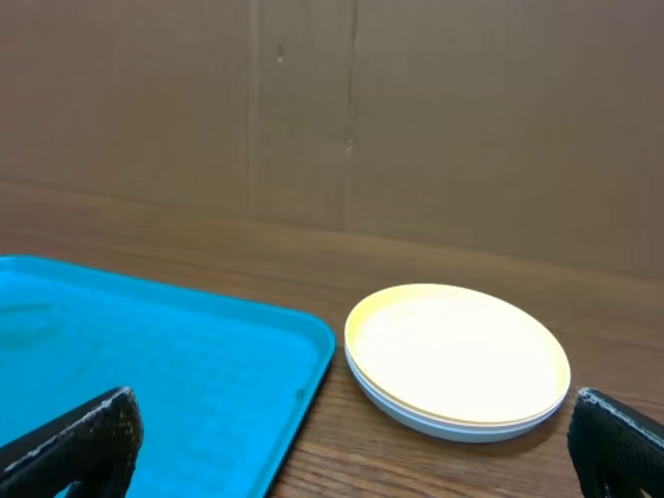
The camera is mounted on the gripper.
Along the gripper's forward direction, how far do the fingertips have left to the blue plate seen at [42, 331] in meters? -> 0.261 meters
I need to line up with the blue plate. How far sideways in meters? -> left by 0.283 meters
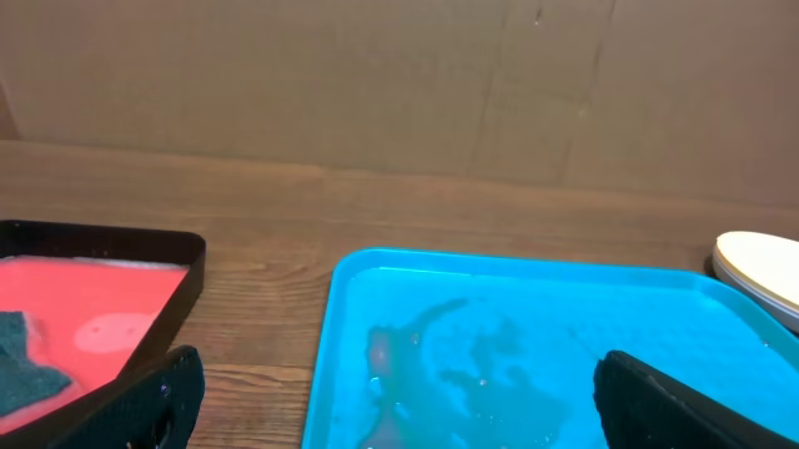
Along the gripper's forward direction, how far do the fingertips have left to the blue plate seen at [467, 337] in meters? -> 0.188 meters
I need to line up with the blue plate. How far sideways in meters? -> right by 0.055 meters
